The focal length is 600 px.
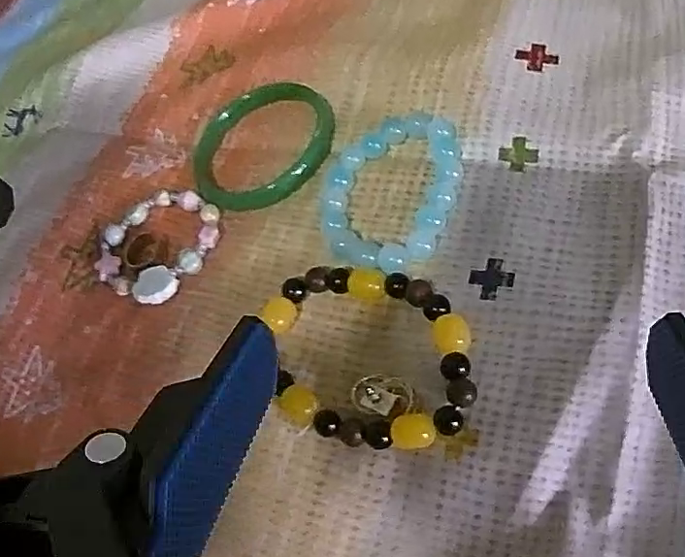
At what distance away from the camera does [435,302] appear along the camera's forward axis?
207 mm

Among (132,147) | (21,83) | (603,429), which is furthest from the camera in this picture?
(21,83)

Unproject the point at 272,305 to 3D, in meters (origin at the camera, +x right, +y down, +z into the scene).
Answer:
(-0.027, 0.011, 0.229)

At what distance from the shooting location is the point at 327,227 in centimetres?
24.1

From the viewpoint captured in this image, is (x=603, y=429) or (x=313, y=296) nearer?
(x=603, y=429)

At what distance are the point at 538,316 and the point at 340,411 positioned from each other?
0.08m

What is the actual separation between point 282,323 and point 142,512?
150mm

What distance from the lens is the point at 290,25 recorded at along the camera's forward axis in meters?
0.33

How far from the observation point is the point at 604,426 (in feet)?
0.57

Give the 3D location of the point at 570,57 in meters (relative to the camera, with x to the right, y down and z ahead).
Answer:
(0.103, -0.100, 0.244)

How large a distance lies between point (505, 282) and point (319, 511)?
10.4 cm

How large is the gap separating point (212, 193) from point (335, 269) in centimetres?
8.0

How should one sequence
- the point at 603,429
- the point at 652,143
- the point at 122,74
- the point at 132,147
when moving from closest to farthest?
the point at 603,429 → the point at 652,143 → the point at 132,147 → the point at 122,74

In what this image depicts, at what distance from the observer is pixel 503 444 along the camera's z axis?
0.598 feet

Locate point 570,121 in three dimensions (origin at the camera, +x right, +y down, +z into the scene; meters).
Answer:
(0.094, -0.064, 0.227)

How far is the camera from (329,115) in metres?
0.27

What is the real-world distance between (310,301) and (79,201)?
0.16 m

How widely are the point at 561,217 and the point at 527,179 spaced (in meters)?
0.02

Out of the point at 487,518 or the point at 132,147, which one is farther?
the point at 132,147

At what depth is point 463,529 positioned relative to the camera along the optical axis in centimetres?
17.5

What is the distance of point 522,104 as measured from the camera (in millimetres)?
240

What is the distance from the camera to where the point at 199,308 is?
0.25 m

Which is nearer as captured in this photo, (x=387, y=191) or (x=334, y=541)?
(x=334, y=541)
